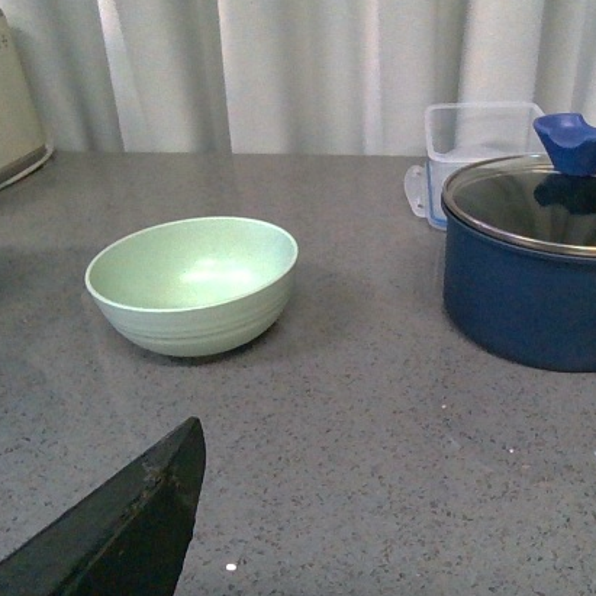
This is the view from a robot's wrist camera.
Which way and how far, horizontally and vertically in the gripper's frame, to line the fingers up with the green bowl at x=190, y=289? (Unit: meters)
Move the gripper 0.150 m to the left and 0.132 m down.
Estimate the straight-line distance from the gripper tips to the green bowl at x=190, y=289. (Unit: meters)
Close to 0.356 m.
